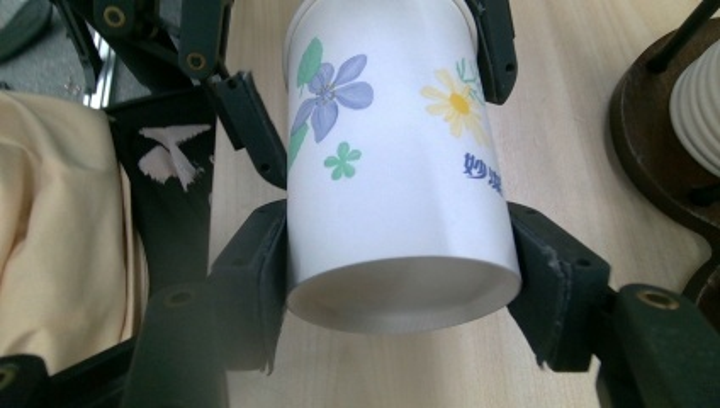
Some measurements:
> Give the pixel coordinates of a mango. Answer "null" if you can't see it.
null
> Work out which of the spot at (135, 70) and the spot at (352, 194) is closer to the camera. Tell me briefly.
The spot at (352, 194) is nearer the lens.
